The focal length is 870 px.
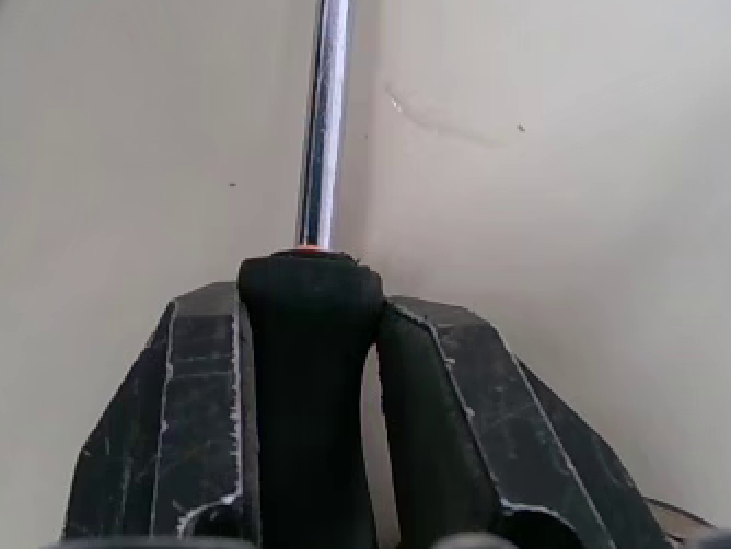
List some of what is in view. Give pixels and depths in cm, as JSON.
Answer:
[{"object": "screwdriver", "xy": [331, 103], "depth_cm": 12.1}]

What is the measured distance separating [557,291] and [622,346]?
0.01 m

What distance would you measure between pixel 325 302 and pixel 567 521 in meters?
0.04

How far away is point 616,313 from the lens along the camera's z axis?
119mm

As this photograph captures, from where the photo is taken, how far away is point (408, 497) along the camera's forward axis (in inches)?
3.64

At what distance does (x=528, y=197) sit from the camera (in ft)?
0.40

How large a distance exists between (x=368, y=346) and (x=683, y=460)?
0.04m

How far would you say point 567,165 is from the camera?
0.12 metres

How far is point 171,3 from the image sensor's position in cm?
12.2

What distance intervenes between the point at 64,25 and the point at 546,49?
0.07m

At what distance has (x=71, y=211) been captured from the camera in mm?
116

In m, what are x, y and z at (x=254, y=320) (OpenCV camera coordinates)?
(-0.013, 0.005, 0.103)

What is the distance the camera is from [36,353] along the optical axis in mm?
113

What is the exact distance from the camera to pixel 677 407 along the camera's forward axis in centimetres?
11.7

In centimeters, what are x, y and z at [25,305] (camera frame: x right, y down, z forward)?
(-4.6, 0.4, 11.4)

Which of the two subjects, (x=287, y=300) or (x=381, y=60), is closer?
(x=287, y=300)
